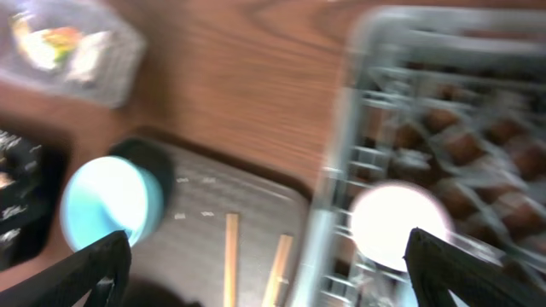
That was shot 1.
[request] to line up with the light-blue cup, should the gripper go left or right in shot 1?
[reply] Left
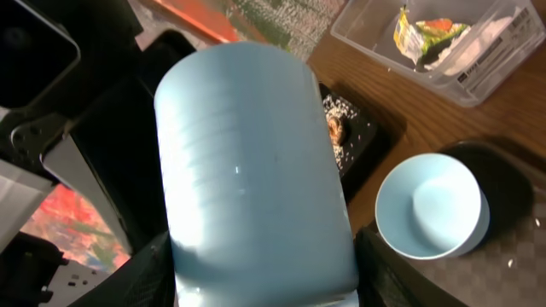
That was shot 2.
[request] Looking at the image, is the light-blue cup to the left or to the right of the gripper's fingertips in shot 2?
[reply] Right
